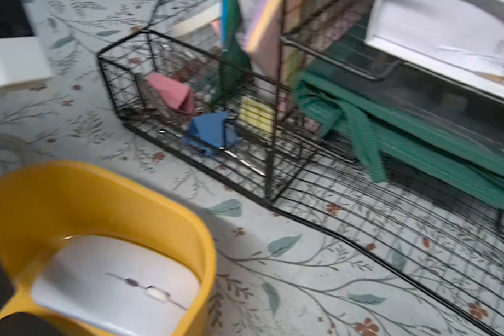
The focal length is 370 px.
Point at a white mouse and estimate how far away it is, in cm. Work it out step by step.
Position in the image: (111, 283)
Edge pixels: (101, 328), (132, 243)
Apparent span = √((132 - 101)² + (328 - 243)²) = 90 px
Real span ≈ 5.6 cm
Distance from the camera = focal length · real span / apparent span = 370 · 5.6 / 90 = 23.0 cm
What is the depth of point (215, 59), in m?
0.32
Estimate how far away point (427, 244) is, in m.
0.32
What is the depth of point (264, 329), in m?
0.26
